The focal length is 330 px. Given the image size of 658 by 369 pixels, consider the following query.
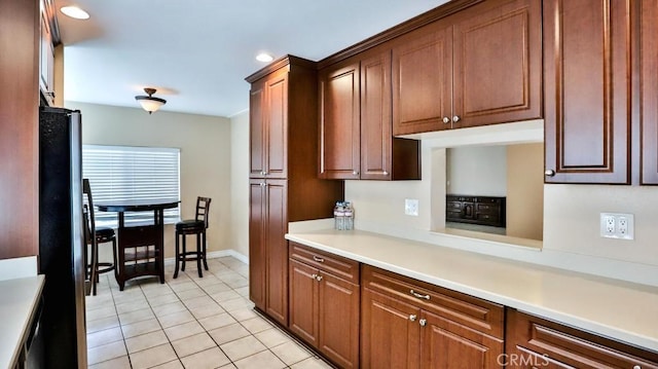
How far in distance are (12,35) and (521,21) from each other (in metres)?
2.45

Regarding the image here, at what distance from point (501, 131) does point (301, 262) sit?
5.66 feet

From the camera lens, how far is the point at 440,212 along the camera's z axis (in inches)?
98.4

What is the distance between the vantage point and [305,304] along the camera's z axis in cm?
264

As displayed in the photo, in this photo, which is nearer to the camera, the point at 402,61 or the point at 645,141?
the point at 645,141

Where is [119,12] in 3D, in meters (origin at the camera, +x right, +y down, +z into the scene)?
(-1.30, -1.07, 2.07)

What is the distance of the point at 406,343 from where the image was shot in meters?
1.81

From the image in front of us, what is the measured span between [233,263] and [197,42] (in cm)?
358

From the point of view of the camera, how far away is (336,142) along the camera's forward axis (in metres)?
2.81

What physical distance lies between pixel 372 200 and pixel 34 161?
225cm

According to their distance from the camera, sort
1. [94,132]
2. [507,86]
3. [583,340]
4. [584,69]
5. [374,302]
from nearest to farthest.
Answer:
[583,340] → [584,69] → [507,86] → [374,302] → [94,132]

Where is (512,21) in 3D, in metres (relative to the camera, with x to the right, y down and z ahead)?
(0.93, -0.83, 1.69)

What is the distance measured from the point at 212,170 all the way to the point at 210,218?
800mm

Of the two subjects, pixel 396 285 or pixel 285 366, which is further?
pixel 285 366

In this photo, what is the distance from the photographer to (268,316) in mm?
3182

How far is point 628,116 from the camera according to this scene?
4.36 feet

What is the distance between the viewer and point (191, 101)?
442 cm

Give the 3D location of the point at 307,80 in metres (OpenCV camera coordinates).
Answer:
(-0.19, -0.92, 2.96)

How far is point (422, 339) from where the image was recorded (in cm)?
173

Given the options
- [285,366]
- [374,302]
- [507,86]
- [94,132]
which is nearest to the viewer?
[507,86]

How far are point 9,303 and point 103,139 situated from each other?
4000 mm

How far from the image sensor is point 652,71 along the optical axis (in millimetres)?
1271

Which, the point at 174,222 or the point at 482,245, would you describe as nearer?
the point at 482,245
